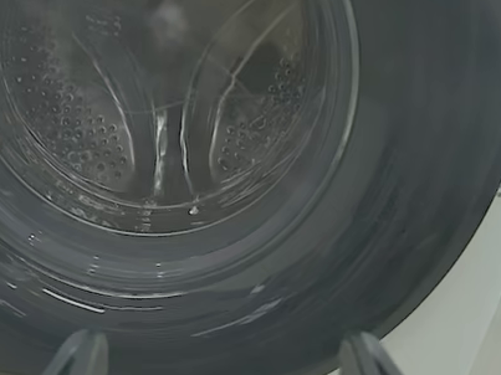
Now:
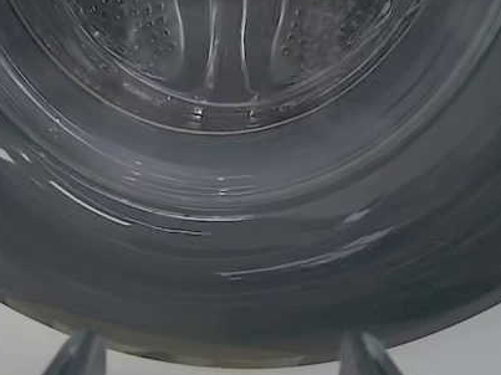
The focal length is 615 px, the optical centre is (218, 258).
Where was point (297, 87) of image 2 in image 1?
[229, 187]
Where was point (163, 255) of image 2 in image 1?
[114, 331]
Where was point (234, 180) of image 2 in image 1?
[172, 268]
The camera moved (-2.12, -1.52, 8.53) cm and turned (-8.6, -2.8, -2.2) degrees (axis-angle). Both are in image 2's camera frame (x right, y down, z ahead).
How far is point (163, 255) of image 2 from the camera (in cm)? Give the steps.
Match in image 1: (114, 331)
Lens distortion: small
Without the rotation = (114, 331) rotated by (8.6, 2.8, 2.2) degrees = (144, 235)
Shift in y = 235 - 255 = -20 px
Pixels from centre = 235 - 258 = -23 px
Depth = (focal length * move down - pixels from centre * move ahead) / shift = (615 * (-1.52) - (-23) * 8.53) / (-20) = (-934.8 - (-196.19)) / (-20) = -738.61 / (-20) = 36.9 cm
